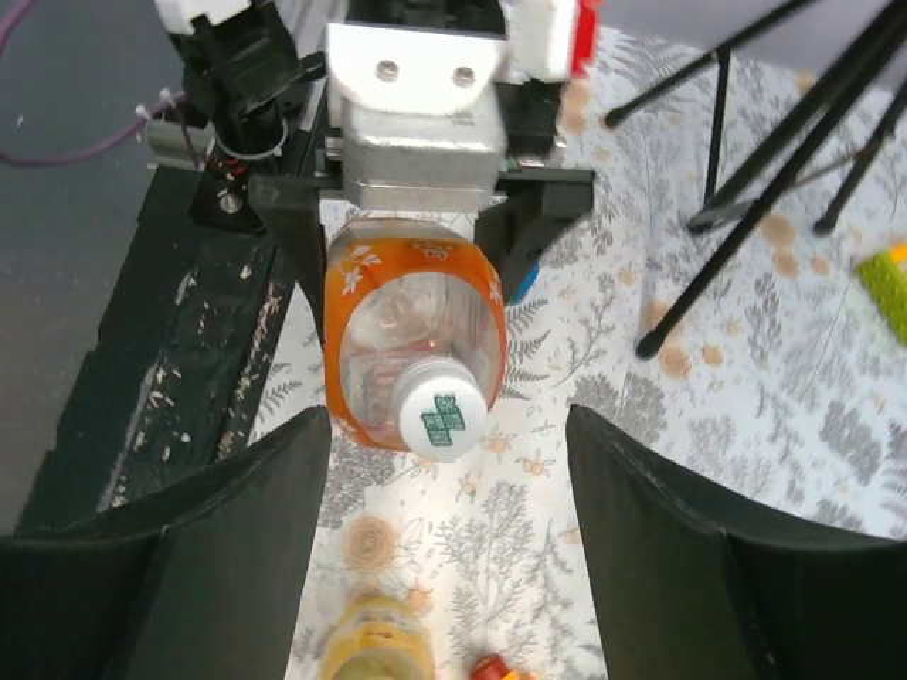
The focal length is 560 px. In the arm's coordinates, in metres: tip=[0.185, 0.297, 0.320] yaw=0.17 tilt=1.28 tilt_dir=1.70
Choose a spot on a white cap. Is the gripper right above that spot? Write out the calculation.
White cap: pixel (440, 410)
Going straight down, the gripper lands at: (437, 445)
Error right in the picture: about 0.000 m
Error up in the picture: about 0.009 m
Picture right, in the arm's axes = (cos(yaw), sin(yaw)) = (cos(0.17), sin(0.17)) = (0.986, 0.169)
Picture up, in the arm's axes = (-sin(yaw), cos(yaw)) = (-0.169, 0.986)
Move = error right * picture right + error up * picture up = 0.000 * (0.986, 0.169) + 0.009 * (-0.169, 0.986) = (-0.002, 0.009) m
New position = tip + move = (0.185, 0.297) + (-0.002, 0.009) = (0.183, 0.306) m
Distance to move = sqrt((-0.002)^2 + 0.009^2) = 0.009 m
Lined up (within 0.02 m)? 0.009 < 0.02, so yes
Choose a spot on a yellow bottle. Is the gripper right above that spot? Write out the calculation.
Yellow bottle: pixel (379, 641)
Going straight down, the gripper lands at: (437, 445)
Error right in the picture: about -0.015 m
Error up in the picture: about -0.066 m
Picture right, in the arm's axes = (cos(yaw), sin(yaw)) = (cos(0.17), sin(0.17)) = (0.986, 0.169)
Picture up, in the arm's axes = (-sin(yaw), cos(yaw)) = (-0.169, 0.986)
Move = error right * picture right + error up * picture up = -0.015 * (0.986, 0.169) + (-0.066) * (-0.169, 0.986) = (-0.004, -0.068) m
New position = tip + move = (0.185, 0.297) + (-0.004, -0.068) = (0.181, 0.229) m
Distance to move = sqrt((-0.004)^2 + (-0.068)^2) = 0.068 m
Lined up (within 0.02 m)? 0.068 >= 0.02, so no
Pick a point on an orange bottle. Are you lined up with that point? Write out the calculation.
Orange bottle: pixel (414, 305)
Going straight down, the gripper lands at: (437, 445)
Error right in the picture: about -0.008 m
Error up in the picture: about 0.057 m
Picture right, in the arm's axes = (cos(yaw), sin(yaw)) = (cos(0.17), sin(0.17)) = (0.986, 0.169)
Picture up, in the arm's axes = (-sin(yaw), cos(yaw)) = (-0.169, 0.986)
Move = error right * picture right + error up * picture up = -0.008 * (0.986, 0.169) + 0.057 * (-0.169, 0.986) = (-0.018, 0.055) m
New position = tip + move = (0.185, 0.297) + (-0.018, 0.055) = (0.167, 0.352) m
Distance to move = sqrt((-0.018)^2 + 0.055^2) = 0.058 m
Lined up (within 0.02 m)? 0.058 >= 0.02, so no
